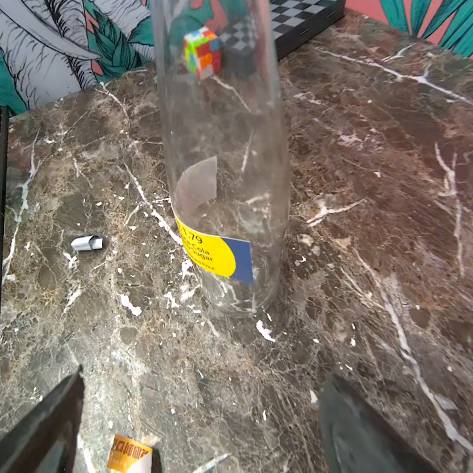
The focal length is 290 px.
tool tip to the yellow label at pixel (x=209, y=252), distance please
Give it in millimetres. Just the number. 100
